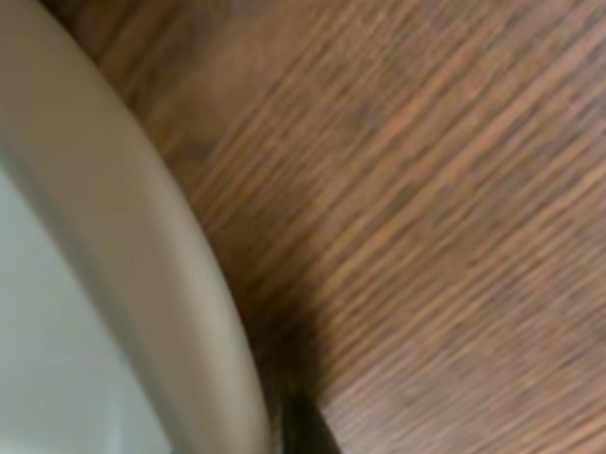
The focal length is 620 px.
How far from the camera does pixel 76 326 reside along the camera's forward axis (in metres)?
0.098

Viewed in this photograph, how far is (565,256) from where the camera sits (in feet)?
0.277

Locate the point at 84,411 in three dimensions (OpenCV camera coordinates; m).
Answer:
(-0.038, 0.032, 0.105)

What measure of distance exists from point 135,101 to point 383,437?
0.217ft

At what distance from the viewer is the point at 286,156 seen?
0.087m

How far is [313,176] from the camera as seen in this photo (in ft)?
0.286

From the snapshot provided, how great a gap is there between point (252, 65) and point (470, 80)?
2.8cm

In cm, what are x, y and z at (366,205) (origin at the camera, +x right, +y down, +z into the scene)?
(0.9, -0.3, 8.7)

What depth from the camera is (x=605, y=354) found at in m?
0.089

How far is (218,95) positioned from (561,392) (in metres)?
0.065

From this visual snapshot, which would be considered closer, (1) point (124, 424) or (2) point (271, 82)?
(2) point (271, 82)

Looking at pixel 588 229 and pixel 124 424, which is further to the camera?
pixel 124 424

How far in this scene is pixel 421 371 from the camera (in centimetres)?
9.6

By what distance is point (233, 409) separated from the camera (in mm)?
76

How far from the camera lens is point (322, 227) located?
90mm

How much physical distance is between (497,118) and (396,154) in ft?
0.043

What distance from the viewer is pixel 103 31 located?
8.5 cm

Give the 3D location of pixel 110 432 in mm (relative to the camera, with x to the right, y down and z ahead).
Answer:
(-34, 36, 106)

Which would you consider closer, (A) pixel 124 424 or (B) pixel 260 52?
(B) pixel 260 52
